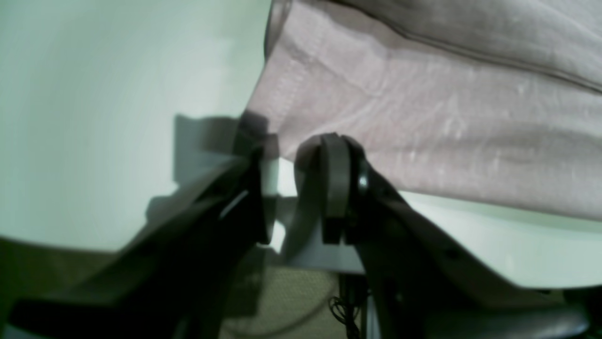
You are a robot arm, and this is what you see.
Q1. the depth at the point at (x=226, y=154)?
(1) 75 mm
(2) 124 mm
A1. (2) 124 mm

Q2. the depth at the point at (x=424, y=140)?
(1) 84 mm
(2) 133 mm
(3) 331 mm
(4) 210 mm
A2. (2) 133 mm

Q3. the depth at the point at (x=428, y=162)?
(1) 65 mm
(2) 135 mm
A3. (2) 135 mm

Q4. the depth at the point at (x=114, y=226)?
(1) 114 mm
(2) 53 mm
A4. (1) 114 mm

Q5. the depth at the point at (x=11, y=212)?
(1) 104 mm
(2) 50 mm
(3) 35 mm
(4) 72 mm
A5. (1) 104 mm

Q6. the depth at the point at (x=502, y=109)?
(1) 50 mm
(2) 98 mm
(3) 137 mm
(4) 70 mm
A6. (3) 137 mm

